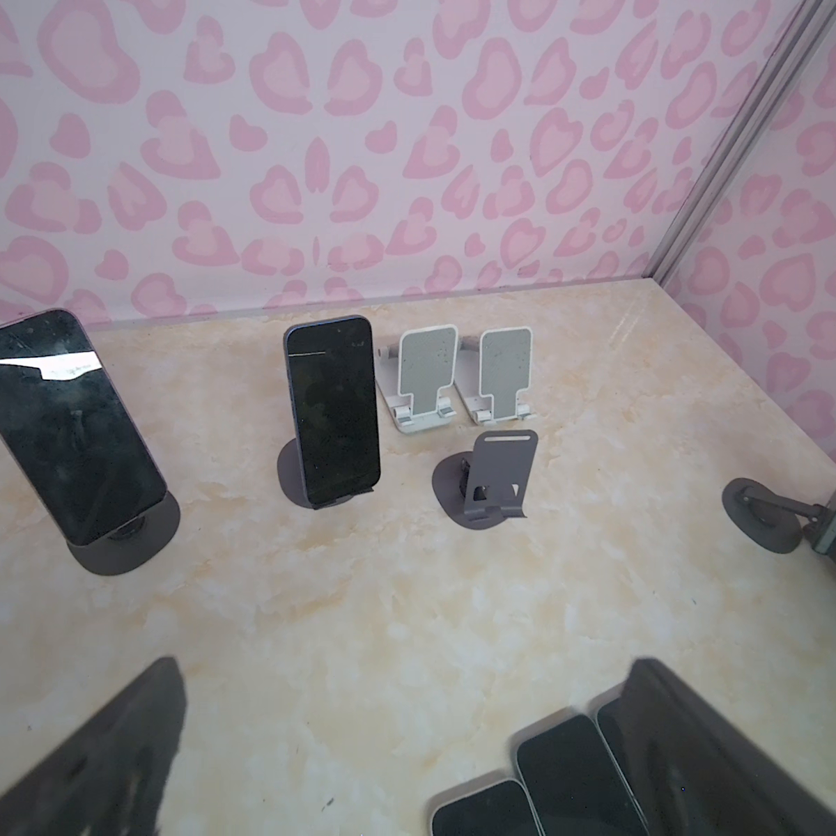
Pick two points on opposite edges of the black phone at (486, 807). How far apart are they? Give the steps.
Real size: about 6.3 cm
Edges: (439, 807), (531, 807)
Size in the image = 531 - 439 = 92 px
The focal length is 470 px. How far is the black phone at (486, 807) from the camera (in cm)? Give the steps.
Depth = focal length * real size / size in the image = 470 * 6.3 / 92 = 32.2 cm
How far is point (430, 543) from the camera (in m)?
0.435
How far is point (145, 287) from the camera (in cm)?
55.0
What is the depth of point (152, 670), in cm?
8.8
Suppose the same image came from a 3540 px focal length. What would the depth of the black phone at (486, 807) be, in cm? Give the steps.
Depth = focal length * real size / size in the image = 3540 * 6.3 / 92 = 242.4 cm
